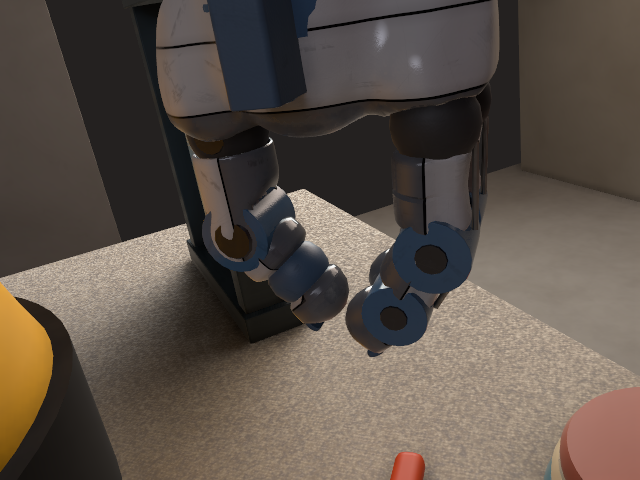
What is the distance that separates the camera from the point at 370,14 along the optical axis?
14.7 cm

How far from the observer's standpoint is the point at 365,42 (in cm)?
14.8

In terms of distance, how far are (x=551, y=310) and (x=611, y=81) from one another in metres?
1.231

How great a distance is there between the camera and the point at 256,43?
134 millimetres

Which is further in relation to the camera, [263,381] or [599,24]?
[599,24]

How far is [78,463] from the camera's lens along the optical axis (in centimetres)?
20.5

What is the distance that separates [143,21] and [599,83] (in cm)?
244.3

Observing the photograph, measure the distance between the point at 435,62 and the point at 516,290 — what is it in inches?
80.60

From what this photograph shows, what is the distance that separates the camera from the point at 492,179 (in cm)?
316.1

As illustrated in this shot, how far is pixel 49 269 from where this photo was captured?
89.7 centimetres

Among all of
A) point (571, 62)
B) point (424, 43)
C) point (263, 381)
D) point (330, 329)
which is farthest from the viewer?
point (571, 62)

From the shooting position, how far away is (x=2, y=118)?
199.0cm

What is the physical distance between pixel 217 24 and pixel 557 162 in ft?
10.199

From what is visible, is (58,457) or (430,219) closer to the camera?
(430,219)

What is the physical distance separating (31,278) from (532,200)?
2.436 metres

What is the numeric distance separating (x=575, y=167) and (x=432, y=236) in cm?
299.2

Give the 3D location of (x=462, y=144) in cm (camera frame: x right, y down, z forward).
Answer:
(3.8, -2.5, 15.3)

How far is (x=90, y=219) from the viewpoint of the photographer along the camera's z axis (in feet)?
7.261

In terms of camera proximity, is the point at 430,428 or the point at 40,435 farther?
the point at 430,428

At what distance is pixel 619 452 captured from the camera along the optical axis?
1.114 ft

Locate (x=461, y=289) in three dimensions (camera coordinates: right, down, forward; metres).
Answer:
(0.158, 0.055, 0.646)

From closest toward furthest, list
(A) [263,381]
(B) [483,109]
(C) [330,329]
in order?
(B) [483,109]
(A) [263,381]
(C) [330,329]

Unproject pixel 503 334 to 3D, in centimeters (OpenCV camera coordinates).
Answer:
(17.7, 9.1, 55.6)
